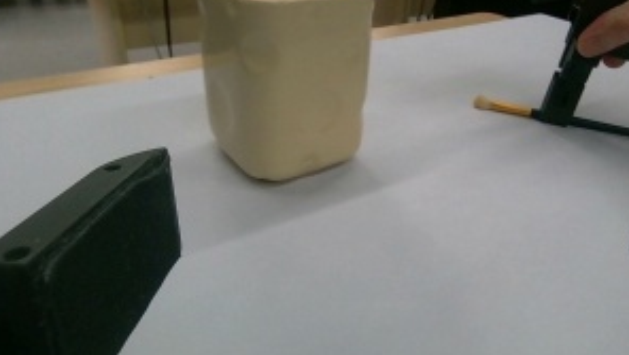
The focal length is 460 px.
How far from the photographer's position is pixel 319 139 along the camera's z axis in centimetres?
27.7

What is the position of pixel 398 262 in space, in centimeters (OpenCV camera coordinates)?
(4.3, 4.3, 23.1)

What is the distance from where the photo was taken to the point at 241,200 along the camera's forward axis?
0.27 meters

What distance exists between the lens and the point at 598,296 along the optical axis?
0.691 feet

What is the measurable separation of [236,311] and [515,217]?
164 millimetres

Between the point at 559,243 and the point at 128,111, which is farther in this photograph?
the point at 128,111

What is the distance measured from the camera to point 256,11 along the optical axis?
22.6cm

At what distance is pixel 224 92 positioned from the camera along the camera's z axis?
0.27 m

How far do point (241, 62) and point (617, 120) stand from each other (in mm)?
331

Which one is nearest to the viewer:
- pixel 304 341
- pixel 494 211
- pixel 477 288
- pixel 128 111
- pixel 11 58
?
pixel 304 341

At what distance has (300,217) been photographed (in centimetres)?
26.2

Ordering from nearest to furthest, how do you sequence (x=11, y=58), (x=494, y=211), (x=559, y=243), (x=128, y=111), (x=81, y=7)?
(x=559, y=243)
(x=494, y=211)
(x=128, y=111)
(x=11, y=58)
(x=81, y=7)

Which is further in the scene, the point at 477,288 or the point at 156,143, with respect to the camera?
the point at 156,143

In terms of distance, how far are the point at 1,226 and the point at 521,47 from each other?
53.4 cm

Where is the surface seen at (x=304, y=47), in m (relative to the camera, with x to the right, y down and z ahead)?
(-0.005, -0.067, 0.238)

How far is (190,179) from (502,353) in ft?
0.66

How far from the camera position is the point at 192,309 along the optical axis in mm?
208

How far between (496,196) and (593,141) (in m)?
0.13

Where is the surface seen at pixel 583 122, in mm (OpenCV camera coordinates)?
(222, -45, 359)

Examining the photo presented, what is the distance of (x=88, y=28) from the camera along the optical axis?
290.9 centimetres

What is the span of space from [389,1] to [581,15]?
1.76 meters

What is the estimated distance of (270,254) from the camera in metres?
0.24

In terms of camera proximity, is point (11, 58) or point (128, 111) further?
point (11, 58)
